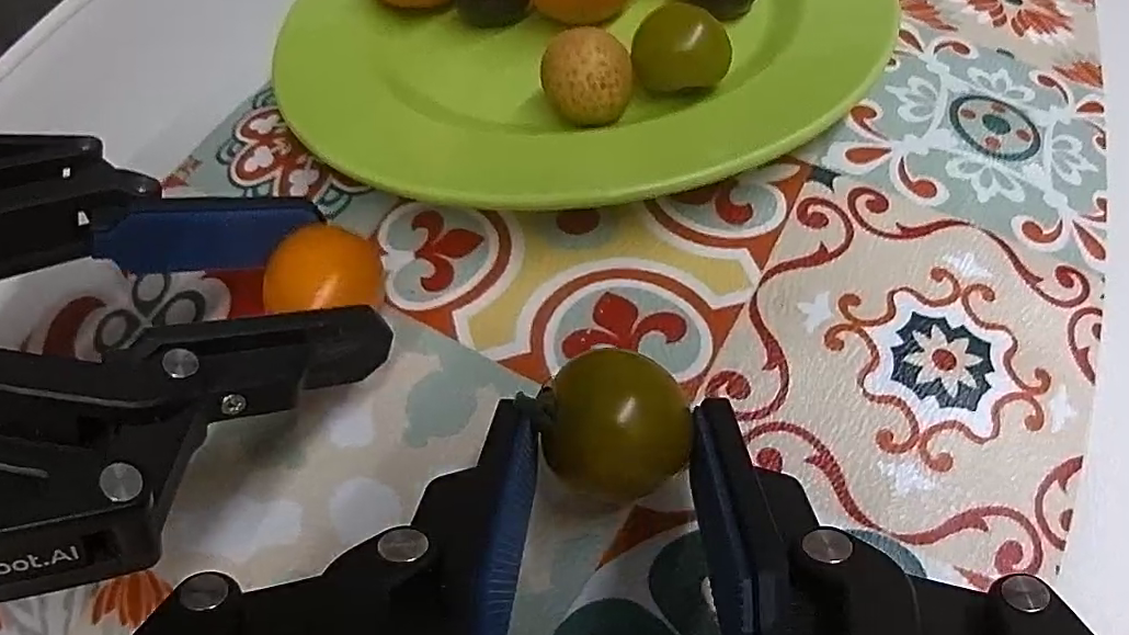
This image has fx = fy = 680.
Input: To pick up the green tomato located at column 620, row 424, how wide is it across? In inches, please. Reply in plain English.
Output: A grasp on the green tomato located at column 620, row 424 requires a jaw opening of about 1.0 inches.
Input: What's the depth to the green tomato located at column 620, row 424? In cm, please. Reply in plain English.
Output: The depth of the green tomato located at column 620, row 424 is 10.5 centimeters.
